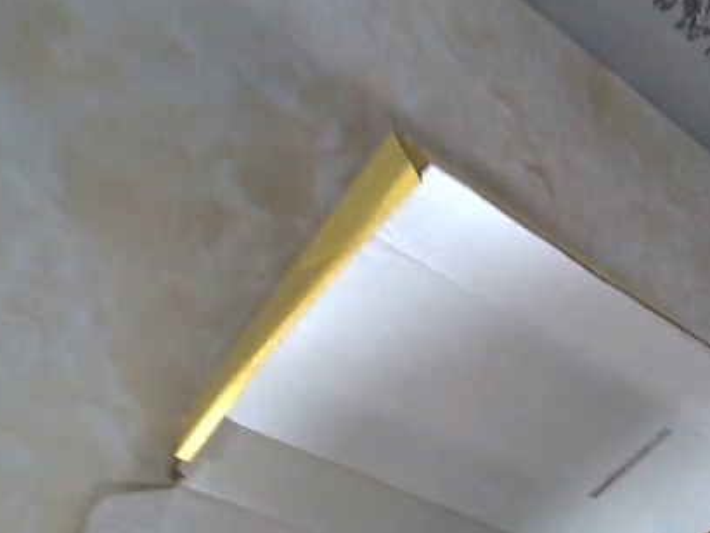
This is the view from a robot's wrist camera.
real distance the point at (610, 205) to the point at (639, 78): 121 millimeters.
closer to viewer the point at (345, 63) vs the point at (70, 168): The point at (70, 168).
the point at (511, 92) depth: 419 millimeters.
camera-to-point at (639, 78) distance: 507 millimeters.
depth of the point at (250, 208): 300 millimeters.
